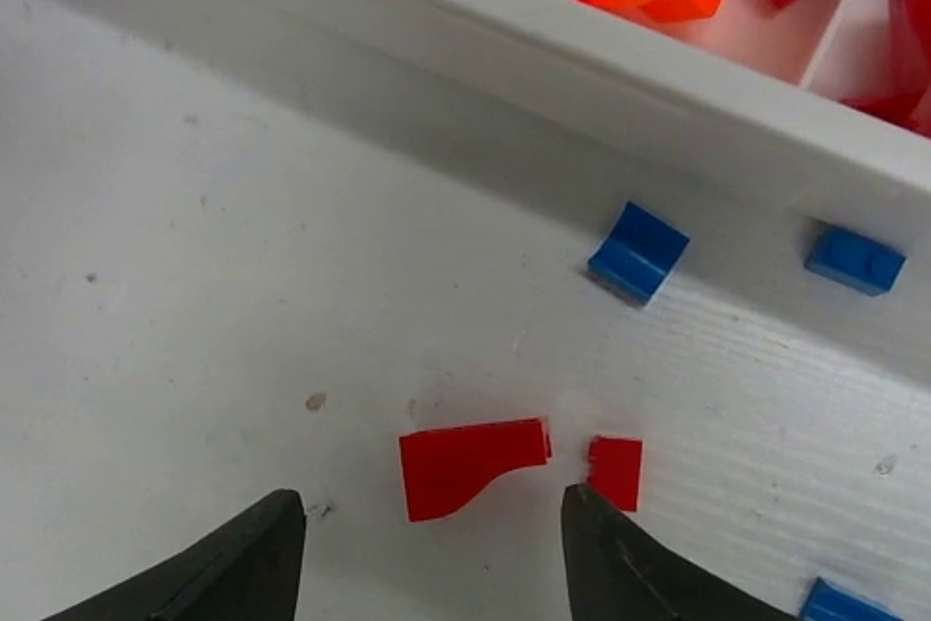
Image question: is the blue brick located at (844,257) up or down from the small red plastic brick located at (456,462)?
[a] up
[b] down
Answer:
[a]
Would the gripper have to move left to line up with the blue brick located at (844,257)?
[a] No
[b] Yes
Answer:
[a]
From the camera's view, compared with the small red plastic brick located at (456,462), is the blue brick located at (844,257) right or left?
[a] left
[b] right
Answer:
[b]
